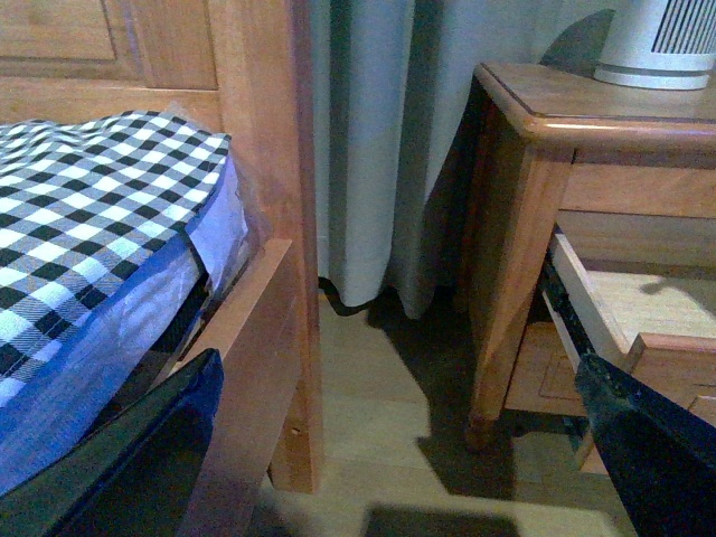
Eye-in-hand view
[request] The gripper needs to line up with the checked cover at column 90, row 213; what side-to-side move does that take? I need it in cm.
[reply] 15.1 cm left
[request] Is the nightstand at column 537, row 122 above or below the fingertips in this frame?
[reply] above
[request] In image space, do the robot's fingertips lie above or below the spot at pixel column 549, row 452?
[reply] above
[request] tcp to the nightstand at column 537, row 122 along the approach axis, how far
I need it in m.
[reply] 0.326 m
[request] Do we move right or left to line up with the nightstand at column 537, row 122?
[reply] right
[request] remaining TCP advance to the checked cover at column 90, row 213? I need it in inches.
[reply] 5.6 in
